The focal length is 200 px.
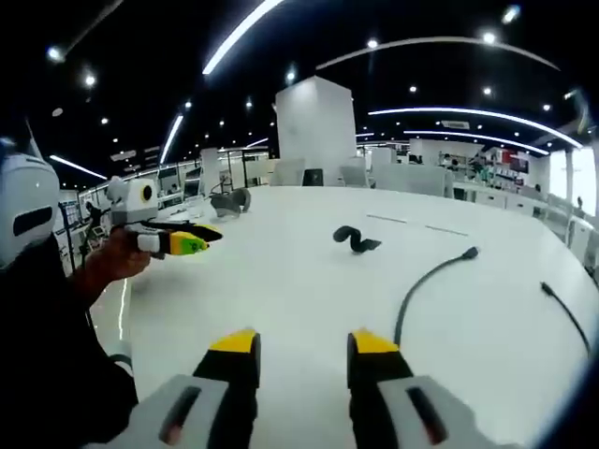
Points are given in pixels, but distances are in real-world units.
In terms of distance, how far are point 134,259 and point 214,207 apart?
1.352ft

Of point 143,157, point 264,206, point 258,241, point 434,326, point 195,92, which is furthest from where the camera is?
point 143,157

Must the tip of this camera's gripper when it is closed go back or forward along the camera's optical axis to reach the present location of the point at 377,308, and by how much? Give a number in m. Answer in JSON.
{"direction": "forward", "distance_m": 0.059}

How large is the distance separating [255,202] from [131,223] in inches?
29.03

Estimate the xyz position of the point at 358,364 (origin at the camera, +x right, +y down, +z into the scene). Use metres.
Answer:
(0.024, 0.053, 0.068)

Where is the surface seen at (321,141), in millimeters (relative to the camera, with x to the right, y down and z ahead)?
(307, -1453, 2750)

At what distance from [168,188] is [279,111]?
4.480 m

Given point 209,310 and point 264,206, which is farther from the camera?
point 264,206

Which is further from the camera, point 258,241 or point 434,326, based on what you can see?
point 258,241

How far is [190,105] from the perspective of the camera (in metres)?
2.913

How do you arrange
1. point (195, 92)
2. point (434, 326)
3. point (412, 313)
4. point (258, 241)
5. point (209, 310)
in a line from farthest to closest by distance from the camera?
point (195, 92), point (258, 241), point (209, 310), point (412, 313), point (434, 326)

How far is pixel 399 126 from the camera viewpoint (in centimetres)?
490.9

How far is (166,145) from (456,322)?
6579 mm

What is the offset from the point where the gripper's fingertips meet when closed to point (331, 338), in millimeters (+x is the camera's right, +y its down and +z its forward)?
(16, 34, 29)

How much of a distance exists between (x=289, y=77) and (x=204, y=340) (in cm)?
364.2

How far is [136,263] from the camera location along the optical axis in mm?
218

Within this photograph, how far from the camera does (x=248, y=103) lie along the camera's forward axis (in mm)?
3495

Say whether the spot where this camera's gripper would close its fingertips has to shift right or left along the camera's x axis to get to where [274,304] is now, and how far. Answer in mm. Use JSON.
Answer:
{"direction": "left", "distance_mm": 41}

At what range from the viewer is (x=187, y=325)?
0.568 feet

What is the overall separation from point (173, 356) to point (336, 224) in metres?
0.424

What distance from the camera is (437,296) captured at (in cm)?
18.2

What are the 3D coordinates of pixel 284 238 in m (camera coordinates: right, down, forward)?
(-0.034, 0.002, 0.414)

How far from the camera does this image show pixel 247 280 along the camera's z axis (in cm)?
26.4

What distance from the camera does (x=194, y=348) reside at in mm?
144

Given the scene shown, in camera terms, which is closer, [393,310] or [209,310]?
[393,310]

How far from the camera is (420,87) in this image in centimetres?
258.7

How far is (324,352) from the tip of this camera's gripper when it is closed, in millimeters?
44
